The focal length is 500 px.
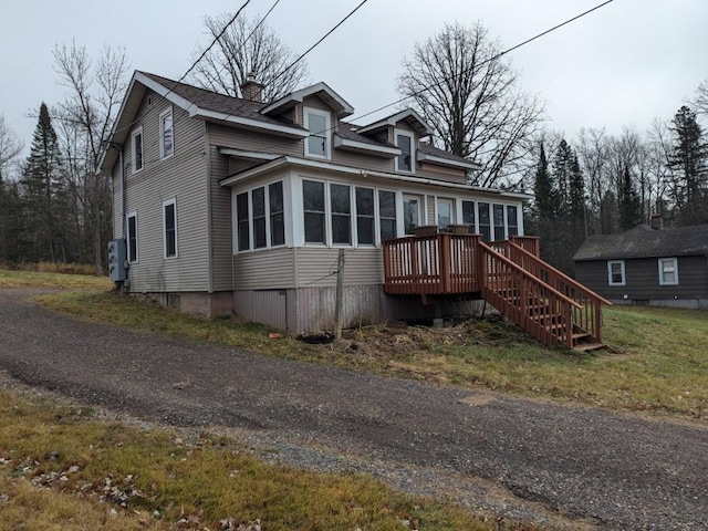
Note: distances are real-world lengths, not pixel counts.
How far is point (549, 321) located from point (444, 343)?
216cm

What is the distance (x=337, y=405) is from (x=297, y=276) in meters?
4.74

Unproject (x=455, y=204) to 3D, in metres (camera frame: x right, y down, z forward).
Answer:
(2.89, -1.75, 14.21)

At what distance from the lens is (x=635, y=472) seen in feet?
14.0

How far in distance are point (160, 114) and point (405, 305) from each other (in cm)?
880

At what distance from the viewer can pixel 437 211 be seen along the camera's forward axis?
45.5 ft

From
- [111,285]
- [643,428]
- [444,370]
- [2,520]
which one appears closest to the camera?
[2,520]

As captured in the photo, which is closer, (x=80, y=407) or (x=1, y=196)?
(x=80, y=407)

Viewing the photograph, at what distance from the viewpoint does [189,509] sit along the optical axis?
3.35 m

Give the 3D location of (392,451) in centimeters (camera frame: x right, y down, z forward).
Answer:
(36, 174, 464)

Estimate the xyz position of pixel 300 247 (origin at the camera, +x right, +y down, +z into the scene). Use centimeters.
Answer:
(-114, -39, 1053)

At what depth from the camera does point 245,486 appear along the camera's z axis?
12.0 feet

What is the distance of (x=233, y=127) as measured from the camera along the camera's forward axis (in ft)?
41.9

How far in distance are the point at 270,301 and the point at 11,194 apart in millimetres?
34867

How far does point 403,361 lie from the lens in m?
8.66

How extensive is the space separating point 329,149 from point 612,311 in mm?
10761

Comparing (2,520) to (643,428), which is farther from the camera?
(643,428)

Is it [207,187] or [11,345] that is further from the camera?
[207,187]

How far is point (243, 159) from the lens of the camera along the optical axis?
41.3 ft

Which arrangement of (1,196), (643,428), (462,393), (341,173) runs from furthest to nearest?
(1,196) > (341,173) > (462,393) > (643,428)

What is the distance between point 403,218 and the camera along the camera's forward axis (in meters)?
12.8

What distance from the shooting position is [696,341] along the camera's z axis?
11.9 meters

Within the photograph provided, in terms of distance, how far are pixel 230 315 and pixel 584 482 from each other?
963 cm
